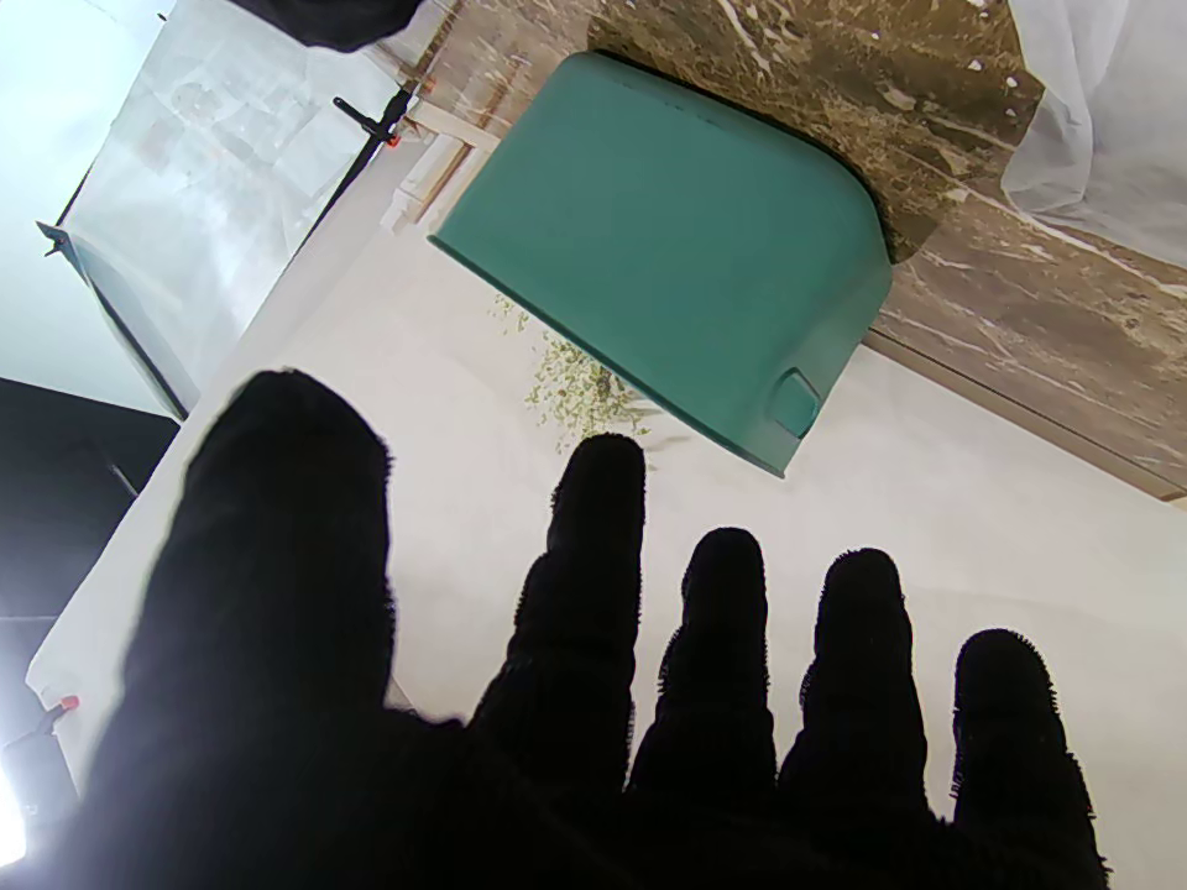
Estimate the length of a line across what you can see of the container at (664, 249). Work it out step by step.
Real size ≈ 14.4 cm
Opposite edges: (601, 363), (772, 123)
Apparent size = √((772 − 601)² + (363 − 123)²) = 295 px
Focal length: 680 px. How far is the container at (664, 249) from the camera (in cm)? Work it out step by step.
Depth = focal length × real size / apparent size = 680 × 14.4 / 295 = 33.2 cm
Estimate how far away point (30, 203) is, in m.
2.216
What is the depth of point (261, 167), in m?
1.875
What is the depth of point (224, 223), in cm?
189.0
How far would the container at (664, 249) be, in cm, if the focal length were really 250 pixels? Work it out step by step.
Depth = focal length × real size / apparent size = 250 × 14.4 / 295 = 12.2 cm
